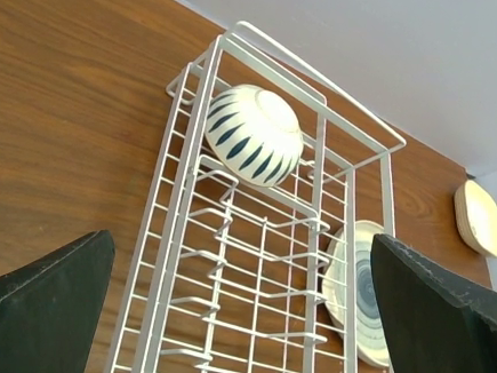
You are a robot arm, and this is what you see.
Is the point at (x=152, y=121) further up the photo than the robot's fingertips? yes
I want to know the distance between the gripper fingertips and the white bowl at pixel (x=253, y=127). ~0.270 m
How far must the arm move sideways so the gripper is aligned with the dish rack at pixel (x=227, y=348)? left: 0.027 m
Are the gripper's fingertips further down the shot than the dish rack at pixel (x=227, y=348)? no
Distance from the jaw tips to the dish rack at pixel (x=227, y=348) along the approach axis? ~0.077 m
